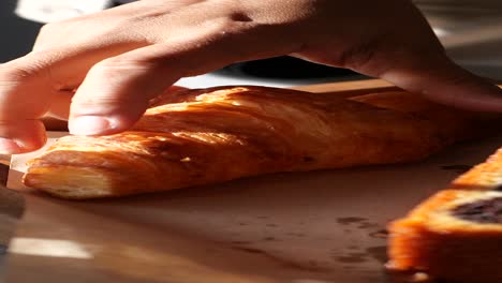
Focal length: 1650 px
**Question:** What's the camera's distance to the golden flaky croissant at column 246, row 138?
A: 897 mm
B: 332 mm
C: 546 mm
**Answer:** C

